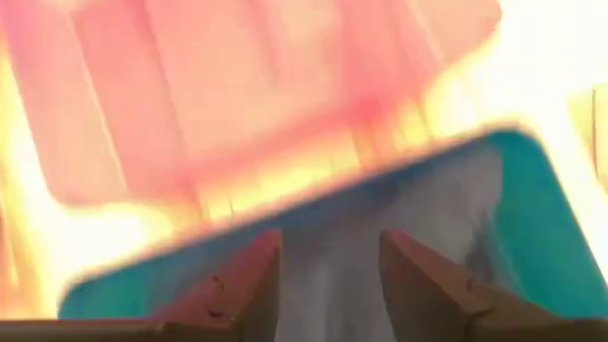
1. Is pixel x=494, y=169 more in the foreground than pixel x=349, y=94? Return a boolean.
true
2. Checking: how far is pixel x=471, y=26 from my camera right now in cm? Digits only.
25.7
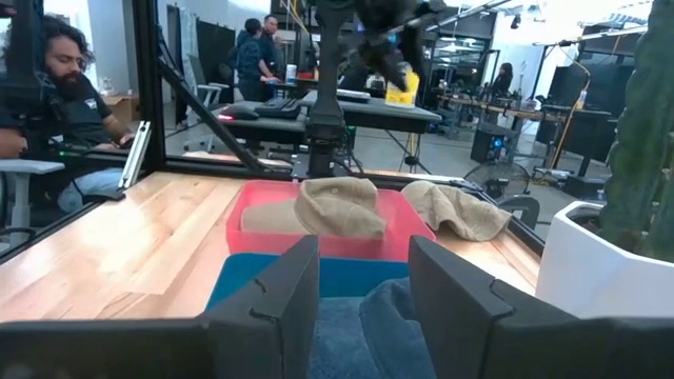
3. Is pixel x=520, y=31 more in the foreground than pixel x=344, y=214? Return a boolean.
false
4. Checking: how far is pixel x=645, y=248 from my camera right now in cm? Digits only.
30.5
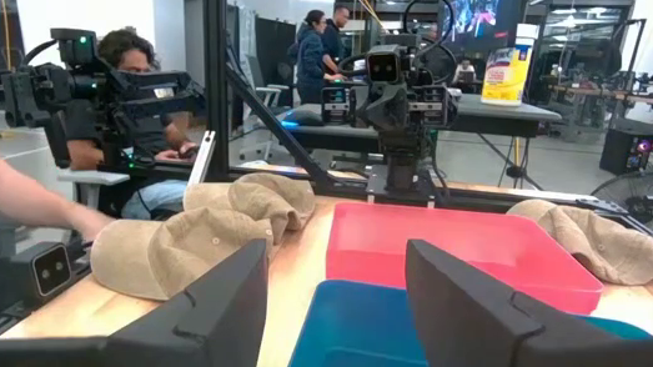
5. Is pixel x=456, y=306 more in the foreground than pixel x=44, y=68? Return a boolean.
true
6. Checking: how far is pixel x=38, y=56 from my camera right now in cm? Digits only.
78.3
